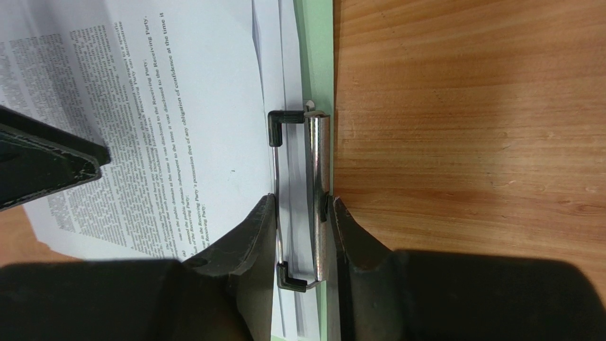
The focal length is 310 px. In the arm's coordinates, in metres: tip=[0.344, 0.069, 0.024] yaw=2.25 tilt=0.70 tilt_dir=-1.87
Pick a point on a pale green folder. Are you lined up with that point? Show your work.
Pale green folder: at (316, 57)
Going straight down, the gripper lands at: (299, 203)
Offset right in the picture ~ 0.008 m
Offset up in the picture ~ 0.068 m
Picture right, in the arm's axes = (cos(yaw), sin(yaw)) = (cos(2.25), sin(2.25)) = (-0.628, 0.778)
Picture up, in the arm's axes = (-sin(yaw), cos(yaw)) = (-0.778, -0.628)
Move = offset right * picture right + offset up * picture up = 0.008 * (-0.628, 0.778) + 0.068 * (-0.778, -0.628) = (-0.058, -0.036) m
Target = tip + move = (0.344, 0.069) + (-0.058, -0.036) = (0.286, 0.033) m
Distance to move = sqrt((-0.058)**2 + (-0.036)**2) = 0.068 m
Lined up (within 0.02 m)? 0.068 >= 0.02, so no
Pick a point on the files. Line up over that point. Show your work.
Files: at (177, 106)
Going straight down, the gripper lands at: (299, 203)
Offset right in the picture ~ -0.076 m
Offset up in the picture ~ 0.043 m
Picture right, in the arm's axes = (cos(yaw), sin(yaw)) = (cos(2.25), sin(2.25)) = (-0.628, 0.778)
Picture up, in the arm's axes = (-sin(yaw), cos(yaw)) = (-0.778, -0.628)
Move = offset right * picture right + offset up * picture up = -0.076 * (-0.628, 0.778) + 0.043 * (-0.778, -0.628) = (0.014, -0.086) m
Target = tip + move = (0.344, 0.069) + (0.014, -0.086) = (0.358, -0.017) m
Distance to move = sqrt(0.014**2 + (-0.086)**2) = 0.087 m
Lined up to begin with (within 0.02 m)? 0.087 >= 0.02, so no
